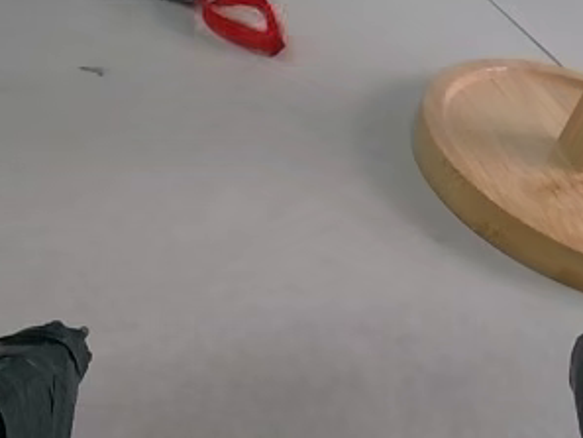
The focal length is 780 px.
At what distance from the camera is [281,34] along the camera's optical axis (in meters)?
0.31

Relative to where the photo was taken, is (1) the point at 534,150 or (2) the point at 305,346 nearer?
(2) the point at 305,346

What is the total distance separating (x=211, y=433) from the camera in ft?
0.56

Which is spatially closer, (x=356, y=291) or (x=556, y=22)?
(x=356, y=291)

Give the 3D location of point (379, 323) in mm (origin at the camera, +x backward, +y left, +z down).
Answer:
(-209, -24, 28)

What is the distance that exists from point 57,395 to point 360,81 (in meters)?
0.24

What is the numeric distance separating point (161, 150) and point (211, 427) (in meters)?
0.10

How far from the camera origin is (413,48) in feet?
1.12

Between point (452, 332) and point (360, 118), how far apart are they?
0.338 ft

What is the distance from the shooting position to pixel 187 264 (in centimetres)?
20.9

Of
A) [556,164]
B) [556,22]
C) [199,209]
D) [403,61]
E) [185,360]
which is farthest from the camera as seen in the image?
[556,22]

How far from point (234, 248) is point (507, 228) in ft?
0.28

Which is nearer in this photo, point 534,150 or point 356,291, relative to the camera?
point 356,291

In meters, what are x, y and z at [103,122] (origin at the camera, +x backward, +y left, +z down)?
(-0.249, 0.061, -0.031)

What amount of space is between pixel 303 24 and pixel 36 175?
0.503 feet

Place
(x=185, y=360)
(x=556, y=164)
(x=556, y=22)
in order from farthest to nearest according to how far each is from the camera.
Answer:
(x=556, y=22), (x=556, y=164), (x=185, y=360)

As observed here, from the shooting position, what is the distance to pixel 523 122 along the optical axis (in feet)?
0.96

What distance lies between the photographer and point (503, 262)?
243 mm

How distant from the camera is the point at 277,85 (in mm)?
292

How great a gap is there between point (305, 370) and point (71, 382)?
0.323 ft

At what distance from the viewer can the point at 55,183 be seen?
22.2cm

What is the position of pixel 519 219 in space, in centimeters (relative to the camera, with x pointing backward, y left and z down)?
(-24.1, -6.9, 0.0)

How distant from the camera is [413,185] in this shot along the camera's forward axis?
264mm
